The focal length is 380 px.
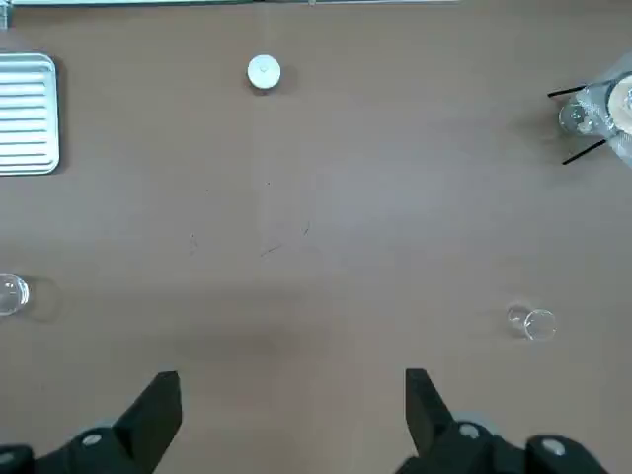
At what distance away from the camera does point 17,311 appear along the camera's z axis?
644 mm

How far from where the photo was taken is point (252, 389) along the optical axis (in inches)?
25.40

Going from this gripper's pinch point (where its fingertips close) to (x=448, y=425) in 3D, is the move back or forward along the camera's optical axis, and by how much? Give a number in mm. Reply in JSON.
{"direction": "back", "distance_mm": 54}

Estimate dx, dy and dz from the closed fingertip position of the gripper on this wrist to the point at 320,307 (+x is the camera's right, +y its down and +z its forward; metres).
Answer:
(0.014, 0.061, 0.487)

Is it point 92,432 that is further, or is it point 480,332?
point 480,332

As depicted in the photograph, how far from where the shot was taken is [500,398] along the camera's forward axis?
644 millimetres

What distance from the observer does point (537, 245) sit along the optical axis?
0.640m

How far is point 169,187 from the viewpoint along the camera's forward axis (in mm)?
641

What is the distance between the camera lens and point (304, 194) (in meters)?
0.640

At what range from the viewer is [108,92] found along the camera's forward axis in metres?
0.638

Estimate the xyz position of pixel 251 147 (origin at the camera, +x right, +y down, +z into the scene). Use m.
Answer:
(-0.110, -0.152, 0.639)

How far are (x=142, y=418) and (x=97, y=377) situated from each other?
655 mm

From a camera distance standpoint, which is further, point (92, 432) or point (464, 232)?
point (464, 232)

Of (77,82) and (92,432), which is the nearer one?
(92,432)

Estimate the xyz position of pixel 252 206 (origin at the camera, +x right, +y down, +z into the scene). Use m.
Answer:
(-0.109, -0.053, 0.640)

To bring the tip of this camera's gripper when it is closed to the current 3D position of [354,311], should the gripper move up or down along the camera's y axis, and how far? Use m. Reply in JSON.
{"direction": "down", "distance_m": 0.068}

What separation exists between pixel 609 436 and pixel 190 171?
2.748 feet

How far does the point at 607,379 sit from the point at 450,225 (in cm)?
37.4

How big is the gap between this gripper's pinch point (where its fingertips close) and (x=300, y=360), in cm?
51.2

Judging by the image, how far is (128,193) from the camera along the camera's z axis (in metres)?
0.641

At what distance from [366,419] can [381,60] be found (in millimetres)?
604

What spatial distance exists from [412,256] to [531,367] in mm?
279

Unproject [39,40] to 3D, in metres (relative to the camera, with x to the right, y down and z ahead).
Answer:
(-0.464, -0.331, 0.637)

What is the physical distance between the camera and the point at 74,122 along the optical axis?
0.639 m

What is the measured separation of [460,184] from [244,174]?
0.362 metres
